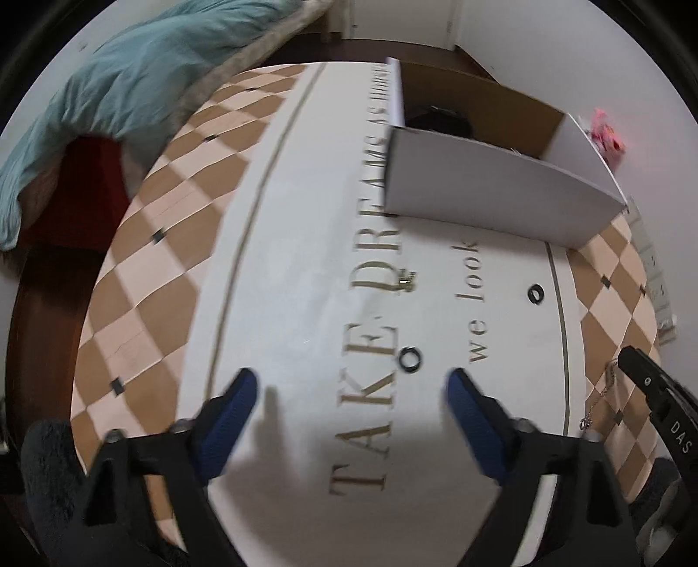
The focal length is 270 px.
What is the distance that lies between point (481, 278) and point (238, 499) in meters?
0.196

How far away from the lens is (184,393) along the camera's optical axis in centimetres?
12.6

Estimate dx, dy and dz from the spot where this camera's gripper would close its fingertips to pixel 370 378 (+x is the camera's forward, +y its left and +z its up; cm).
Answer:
(0.3, -1.0, -0.8)

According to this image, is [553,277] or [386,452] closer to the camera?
[386,452]

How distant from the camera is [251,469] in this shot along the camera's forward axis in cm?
11.3

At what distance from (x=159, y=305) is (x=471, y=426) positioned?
188 millimetres

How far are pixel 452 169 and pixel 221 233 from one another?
0.496 ft

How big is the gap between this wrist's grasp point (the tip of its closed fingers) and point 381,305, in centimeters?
3.9

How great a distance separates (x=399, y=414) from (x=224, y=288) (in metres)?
0.124

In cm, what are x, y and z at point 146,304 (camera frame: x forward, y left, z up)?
(14.6, 14.2, -0.6)

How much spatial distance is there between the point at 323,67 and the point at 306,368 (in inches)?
15.23

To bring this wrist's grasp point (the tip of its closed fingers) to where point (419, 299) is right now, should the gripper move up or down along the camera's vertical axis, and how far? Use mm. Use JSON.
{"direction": "up", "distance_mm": 33}

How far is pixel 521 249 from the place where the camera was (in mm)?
165

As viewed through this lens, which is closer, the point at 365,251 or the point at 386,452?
the point at 386,452

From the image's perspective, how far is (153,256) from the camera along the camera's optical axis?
15.9 centimetres

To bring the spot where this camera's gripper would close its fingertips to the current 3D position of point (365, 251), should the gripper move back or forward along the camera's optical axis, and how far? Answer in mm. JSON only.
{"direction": "forward", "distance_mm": 30}

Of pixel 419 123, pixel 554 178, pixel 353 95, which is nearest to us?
pixel 554 178

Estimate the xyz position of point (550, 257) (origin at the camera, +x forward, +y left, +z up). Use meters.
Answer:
(0.163, -0.154, 0.030)

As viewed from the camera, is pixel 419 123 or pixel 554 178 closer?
pixel 554 178

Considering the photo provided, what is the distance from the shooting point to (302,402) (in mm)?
128

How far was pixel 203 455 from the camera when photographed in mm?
57

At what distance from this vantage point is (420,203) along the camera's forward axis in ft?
0.512

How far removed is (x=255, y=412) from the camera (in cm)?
12.5

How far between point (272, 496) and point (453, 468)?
0.322ft

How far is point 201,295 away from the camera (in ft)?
0.489

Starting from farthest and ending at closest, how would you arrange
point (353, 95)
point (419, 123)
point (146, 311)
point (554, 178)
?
point (353, 95) > point (419, 123) > point (146, 311) > point (554, 178)

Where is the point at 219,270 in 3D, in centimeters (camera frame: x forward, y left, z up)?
(15.5, 8.4, 1.7)
